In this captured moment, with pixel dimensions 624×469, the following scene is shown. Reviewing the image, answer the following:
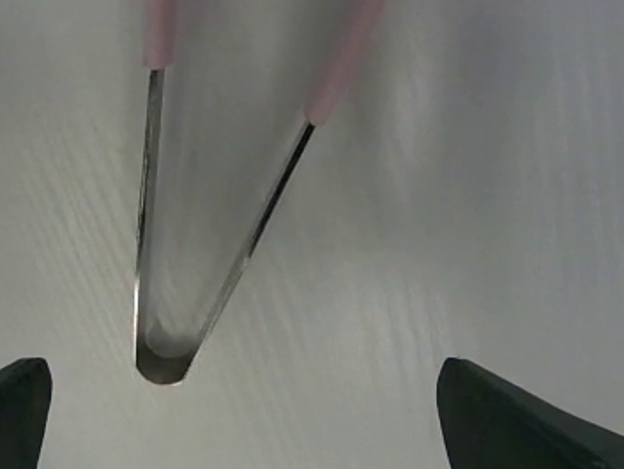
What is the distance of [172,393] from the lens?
0.20 meters

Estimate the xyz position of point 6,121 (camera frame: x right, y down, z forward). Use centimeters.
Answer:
(-8.0, -3.0, 17.6)

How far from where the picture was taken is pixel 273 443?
0.21 meters

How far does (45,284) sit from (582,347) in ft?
0.50

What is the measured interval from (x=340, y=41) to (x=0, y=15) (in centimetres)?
8.3

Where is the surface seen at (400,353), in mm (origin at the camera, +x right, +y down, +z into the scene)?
(25, 34, 199)

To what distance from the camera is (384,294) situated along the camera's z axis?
0.19 m

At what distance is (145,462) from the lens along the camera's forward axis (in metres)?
0.21

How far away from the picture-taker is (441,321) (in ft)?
0.64

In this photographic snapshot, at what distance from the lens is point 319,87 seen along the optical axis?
0.573 ft

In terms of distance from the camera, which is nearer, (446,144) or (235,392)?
(446,144)

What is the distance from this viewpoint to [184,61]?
172 millimetres

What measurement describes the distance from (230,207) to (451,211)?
0.190 ft

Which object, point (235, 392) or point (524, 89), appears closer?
point (524, 89)

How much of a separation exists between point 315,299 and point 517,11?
0.09 meters

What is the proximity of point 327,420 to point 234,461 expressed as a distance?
0.03 metres

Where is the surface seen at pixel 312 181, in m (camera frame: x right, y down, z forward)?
(0.000, -0.014, 0.183)

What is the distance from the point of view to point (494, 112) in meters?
0.18

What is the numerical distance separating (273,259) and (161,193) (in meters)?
0.04

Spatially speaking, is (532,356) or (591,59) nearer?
(591,59)

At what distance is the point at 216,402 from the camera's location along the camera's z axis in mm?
203
